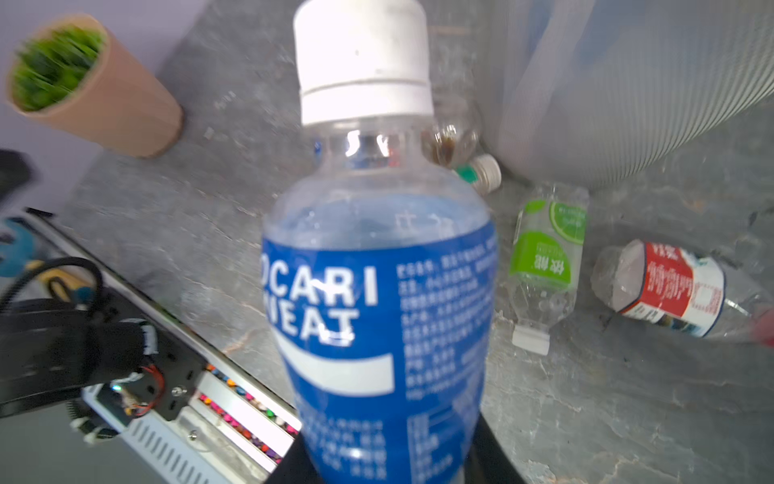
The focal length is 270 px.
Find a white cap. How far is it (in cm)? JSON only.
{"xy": [362, 59], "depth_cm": 5.2}
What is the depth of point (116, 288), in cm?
38.4
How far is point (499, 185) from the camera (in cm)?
34.2
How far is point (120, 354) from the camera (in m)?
0.303
